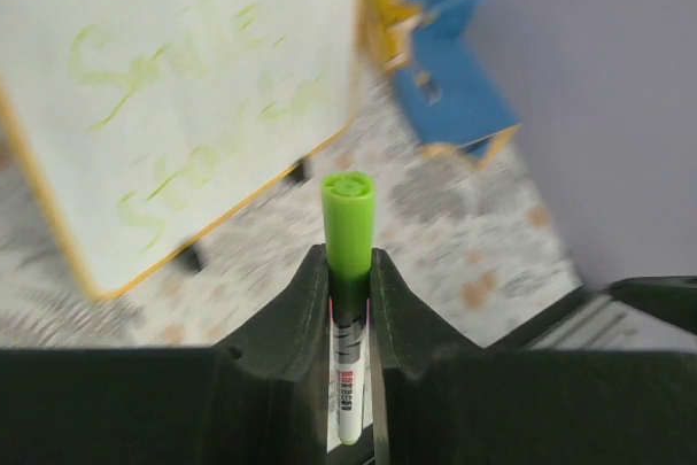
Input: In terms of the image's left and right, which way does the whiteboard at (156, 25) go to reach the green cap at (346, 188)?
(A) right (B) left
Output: A
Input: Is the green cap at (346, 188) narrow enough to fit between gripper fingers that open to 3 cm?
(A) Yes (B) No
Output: A
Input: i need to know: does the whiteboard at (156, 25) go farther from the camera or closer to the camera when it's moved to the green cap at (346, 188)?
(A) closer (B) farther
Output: A
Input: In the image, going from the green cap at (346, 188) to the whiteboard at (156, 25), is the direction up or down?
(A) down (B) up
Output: B
